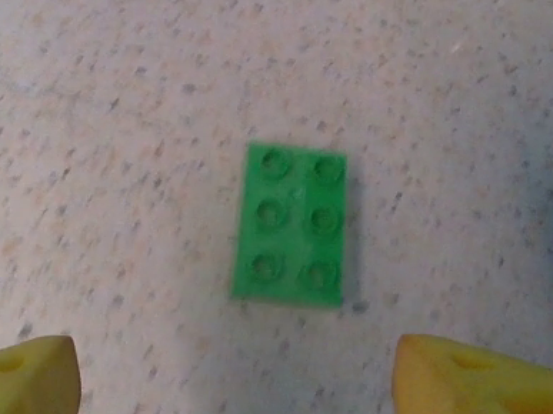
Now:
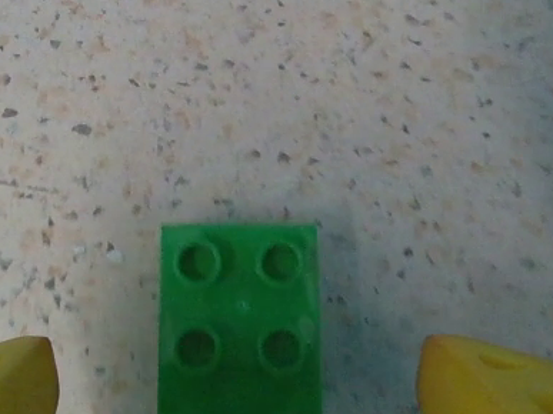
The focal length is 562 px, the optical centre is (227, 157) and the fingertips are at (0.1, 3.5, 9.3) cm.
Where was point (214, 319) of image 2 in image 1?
[281, 196]
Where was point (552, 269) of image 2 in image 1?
[492, 219]
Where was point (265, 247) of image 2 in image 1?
[315, 160]
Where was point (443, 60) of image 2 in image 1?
[430, 80]
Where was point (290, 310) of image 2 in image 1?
[330, 197]
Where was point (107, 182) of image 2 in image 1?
[203, 123]
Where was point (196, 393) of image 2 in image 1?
[267, 238]
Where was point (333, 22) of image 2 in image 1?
[360, 46]
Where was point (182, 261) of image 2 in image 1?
[264, 159]
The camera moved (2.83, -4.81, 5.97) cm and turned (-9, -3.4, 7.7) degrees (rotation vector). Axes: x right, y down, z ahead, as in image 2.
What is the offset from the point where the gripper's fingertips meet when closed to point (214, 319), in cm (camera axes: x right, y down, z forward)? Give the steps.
Match in image 1: (281, 196)
Lens distortion: small
With the camera's turn undone = (281, 196) rotated by (9, 3.4, -7.7) degrees = (314, 98)
Parallax in y = 98 − 319 = -221 px
Pixels from centre = 98 − 157 = -59 px
Depth = (focal length × move down − pixels from centre × move ahead) ÷ parallax = (562 × (-4.81) − (-59) × 5.97) ÷ (-221) = (-2703.22 − (-352.23)) ÷ (-221) = -2350.99 ÷ (-221) = 10.6 cm
Right of the camera = (x − centre x) × depth ÷ focal length = (214 − 227) × 10.6 ÷ 562 = -0.2 cm
Down from the camera = (y − centre y) × depth ÷ focal length = (319 − 157) × 10.6 ÷ 562 = 3.1 cm
Offset = (right, down, depth) − fingertips = (-0.2, 3.1, 10.6) − (0.1, 3.5, 9.3) = (-0.3, -0.4, 1.3) cm
Between the fingers? maybe
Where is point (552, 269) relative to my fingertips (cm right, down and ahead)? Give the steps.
Match in image 1: (492, 219)
Lens distortion: small
With the camera's turn undone = (492, 219) rotated by (9, 3.4, -7.7) degrees = (534, 92)
Parallax in y = 92 − 269 = -177 px
Pixels from centre = 92 − 157 = -65 px
Depth = (focal length × move down − pixels from centre × move ahead) ÷ parallax = (562 × (-4.81) − (-65) × 5.97) ÷ (-177) = (-2703.22 − (-388.05)) ÷ (-177) = -2315.17 ÷ (-177) = 13.1 cm
Right of the camera = (x − centre x) × depth ÷ focal length = (552 − 227) × 13.1 ÷ 562 = 7.6 cm
Down from the camera = (y − centre y) × depth ÷ focal length = (269 − 157) × 13.1 ÷ 562 = 2.6 cm
Offset = (right, down, depth) − fingertips = (7.6, 2.6, 13.1) − (0.1, 3.5, 9.3) = (7.5, -0.9, 3.8) cm
Between the fingers? no
